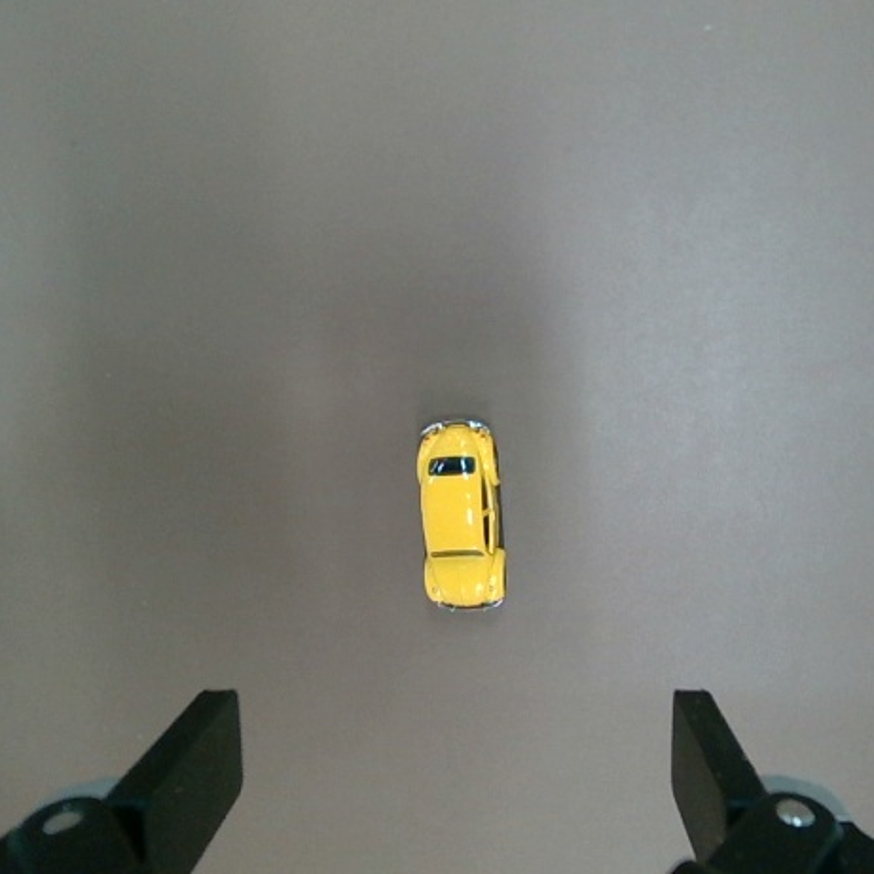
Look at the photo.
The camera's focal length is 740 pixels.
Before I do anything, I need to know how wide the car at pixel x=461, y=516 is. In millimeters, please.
Somewhere near 45 millimeters.
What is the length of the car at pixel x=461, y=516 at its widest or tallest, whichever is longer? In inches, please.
It's 4.3 inches long.
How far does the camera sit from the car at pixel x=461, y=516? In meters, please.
Estimated at 0.408 meters.
